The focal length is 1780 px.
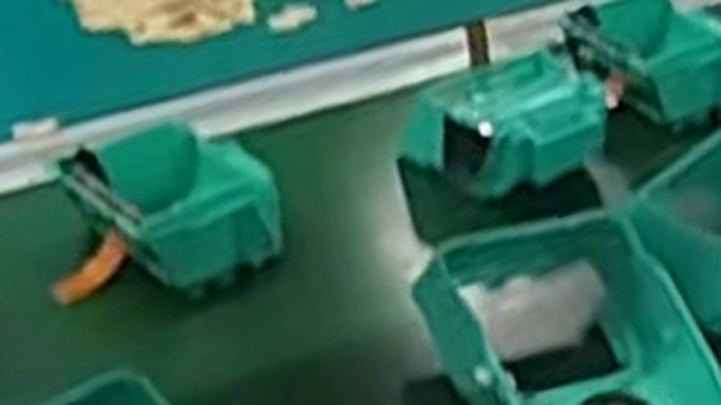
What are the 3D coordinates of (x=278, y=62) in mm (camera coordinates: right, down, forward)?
(-44, -75, 979)

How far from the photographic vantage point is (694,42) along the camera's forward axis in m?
0.908

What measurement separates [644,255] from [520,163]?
0.418 feet

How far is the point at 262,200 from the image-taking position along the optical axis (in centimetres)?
75.7

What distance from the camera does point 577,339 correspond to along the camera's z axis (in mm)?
729

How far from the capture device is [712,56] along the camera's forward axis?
2.852ft

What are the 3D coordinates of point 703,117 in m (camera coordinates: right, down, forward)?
(0.170, -0.043, 0.879)

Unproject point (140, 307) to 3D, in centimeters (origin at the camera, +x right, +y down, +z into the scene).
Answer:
(-9.1, 4.4, 75.2)

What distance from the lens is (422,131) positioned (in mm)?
839

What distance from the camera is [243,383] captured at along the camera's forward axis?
2.286 feet

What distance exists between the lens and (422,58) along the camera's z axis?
944 mm

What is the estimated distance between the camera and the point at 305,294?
752mm

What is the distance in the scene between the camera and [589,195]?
0.818m
